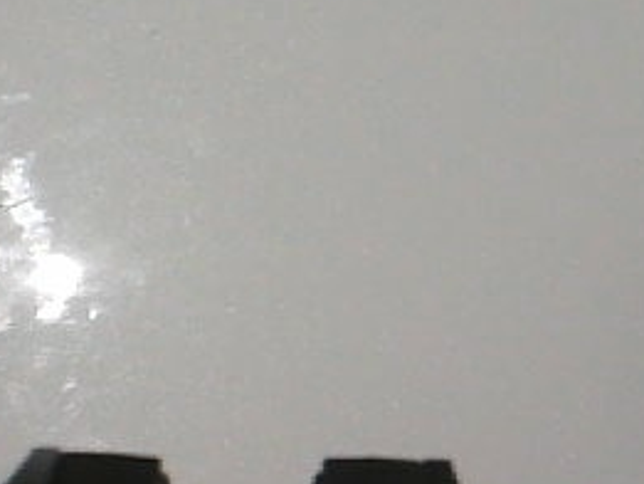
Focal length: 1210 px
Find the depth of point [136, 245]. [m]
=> 0.394 m
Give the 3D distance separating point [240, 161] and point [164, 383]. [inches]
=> 3.4 in
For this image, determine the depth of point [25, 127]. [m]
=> 0.413 m
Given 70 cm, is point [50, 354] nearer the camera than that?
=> yep
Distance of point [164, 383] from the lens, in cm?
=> 37.0 cm
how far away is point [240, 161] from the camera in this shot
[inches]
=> 16.4 in
